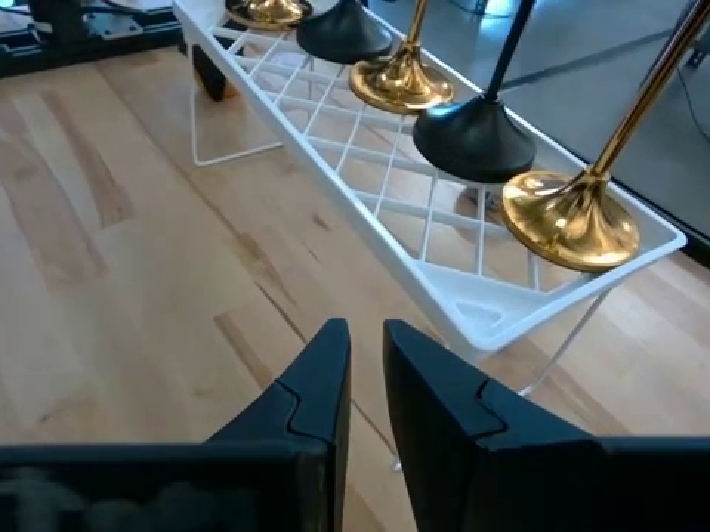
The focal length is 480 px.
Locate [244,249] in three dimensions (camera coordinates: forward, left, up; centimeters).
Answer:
(39.3, 9.1, 1.4)

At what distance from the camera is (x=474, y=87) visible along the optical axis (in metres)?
0.306

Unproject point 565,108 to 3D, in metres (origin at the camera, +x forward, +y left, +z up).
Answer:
(2.620, -1.118, 0.838)

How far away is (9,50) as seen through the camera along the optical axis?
50.8cm

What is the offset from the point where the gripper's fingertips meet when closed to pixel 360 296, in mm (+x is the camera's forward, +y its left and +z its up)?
(269, 1, -5)

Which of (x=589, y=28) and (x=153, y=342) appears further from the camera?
(x=589, y=28)

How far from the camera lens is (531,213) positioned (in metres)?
0.226

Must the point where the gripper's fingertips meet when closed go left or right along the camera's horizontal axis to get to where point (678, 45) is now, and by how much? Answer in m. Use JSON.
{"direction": "right", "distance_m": 0.110}

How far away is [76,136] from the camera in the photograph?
459 millimetres

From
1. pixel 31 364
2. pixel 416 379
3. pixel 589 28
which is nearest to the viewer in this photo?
pixel 416 379

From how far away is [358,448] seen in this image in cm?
29.8

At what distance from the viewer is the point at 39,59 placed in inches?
20.60

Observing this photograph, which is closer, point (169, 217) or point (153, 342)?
point (153, 342)

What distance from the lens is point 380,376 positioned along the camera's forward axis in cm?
33.4

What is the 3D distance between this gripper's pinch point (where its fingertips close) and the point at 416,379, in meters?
0.028

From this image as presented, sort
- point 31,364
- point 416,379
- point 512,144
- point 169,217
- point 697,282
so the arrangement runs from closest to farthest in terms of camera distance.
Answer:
point 416,379 → point 512,144 → point 31,364 → point 169,217 → point 697,282

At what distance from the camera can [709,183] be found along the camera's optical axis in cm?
230.1

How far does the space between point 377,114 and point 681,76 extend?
3558 millimetres

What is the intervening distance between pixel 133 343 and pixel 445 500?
298mm

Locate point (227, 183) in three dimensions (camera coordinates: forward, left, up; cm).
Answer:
(44.4, 11.9, 7.6)

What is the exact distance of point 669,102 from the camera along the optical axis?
2828mm

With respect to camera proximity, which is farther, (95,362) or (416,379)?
(95,362)

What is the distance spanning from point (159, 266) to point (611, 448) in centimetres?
37.2

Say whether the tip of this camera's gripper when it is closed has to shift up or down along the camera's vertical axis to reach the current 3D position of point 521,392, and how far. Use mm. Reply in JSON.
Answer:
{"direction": "down", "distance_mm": 69}

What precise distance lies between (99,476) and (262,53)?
0.357 meters

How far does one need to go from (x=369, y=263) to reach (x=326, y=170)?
0.179 meters

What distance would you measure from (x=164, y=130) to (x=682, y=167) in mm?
2600
